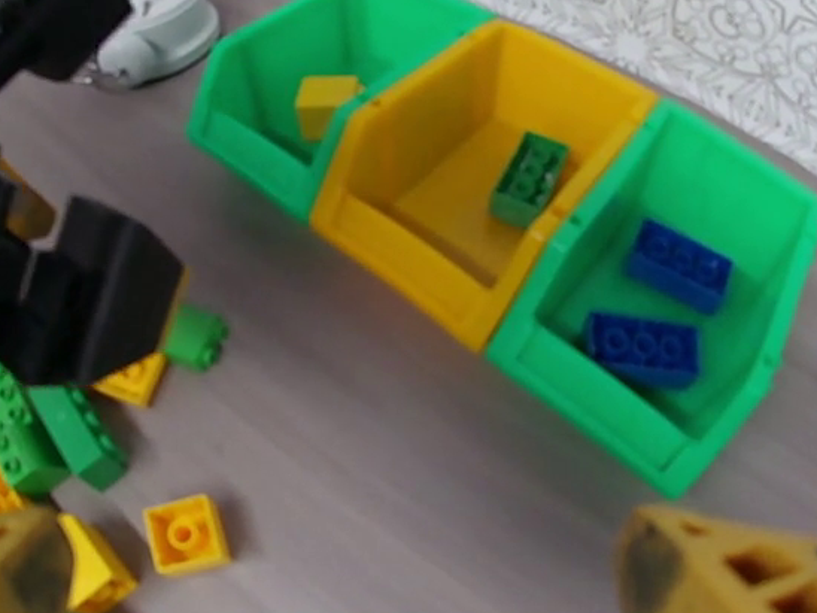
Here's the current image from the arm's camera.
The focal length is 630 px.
**Question:** If a loop walks image rows from top to bottom, which of the blue lego seen at (x=668, y=261) or the green lego seen at (x=85, y=445) does it hit last? Format: JSON
**Answer:** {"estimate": "the green lego"}

**Question:** To centre the yellow lego seen at (x=184, y=530) in the shot, which way should the camera pan, left or right? Format: JSON
**Answer:** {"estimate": "left"}

**Question:** If a banner gradually covered the image from the bottom up, which of the green lego seen at (x=85, y=445) or the blue lego seen at (x=668, y=261) would be hidden first? Format: JSON
**Answer:** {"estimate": "the green lego"}

**Question:** If the camera rolled a full turn around its lens axis, which side of the image would the green lego seen at (x=85, y=445) be on, right or left? Format: JSON
**Answer:** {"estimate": "left"}

**Question:** Starting at the blue lego seen at (x=668, y=261) in the picture, which direction, left or right, leads horizontally to the yellow lego seen at (x=184, y=530)? Format: JSON
**Answer:** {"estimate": "left"}

**Question:** Which way, right or left, should you tell someone standing in front of the camera and facing it to turn so the green lego seen at (x=85, y=445) is straight ahead? Format: JSON
**Answer:** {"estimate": "right"}

